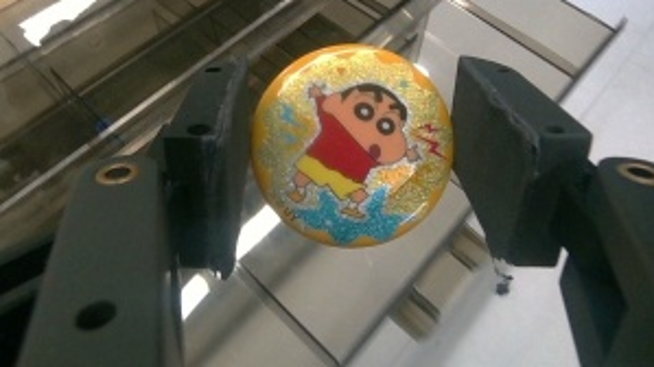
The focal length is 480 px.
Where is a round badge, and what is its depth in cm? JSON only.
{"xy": [351, 145], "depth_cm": 9.5}
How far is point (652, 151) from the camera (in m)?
0.249
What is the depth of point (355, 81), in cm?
9.7
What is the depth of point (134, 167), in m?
0.076
